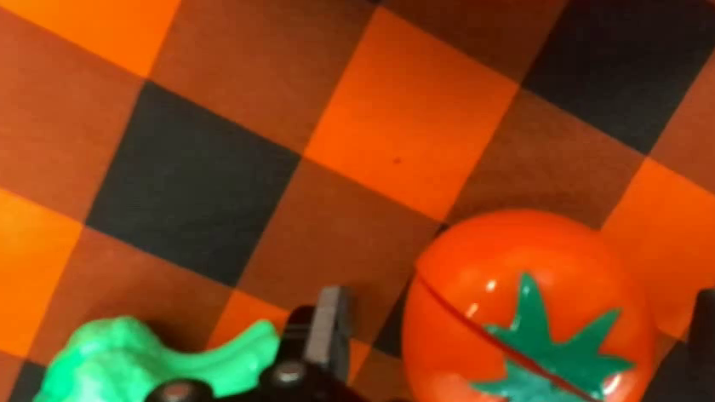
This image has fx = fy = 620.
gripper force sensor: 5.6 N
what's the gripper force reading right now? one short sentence The gripper force reads 5.6 N.
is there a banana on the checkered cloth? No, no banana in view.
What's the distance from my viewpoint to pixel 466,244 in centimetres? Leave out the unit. 14.8
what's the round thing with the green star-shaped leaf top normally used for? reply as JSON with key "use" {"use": "pretend food play"}
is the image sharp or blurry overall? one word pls Blurry
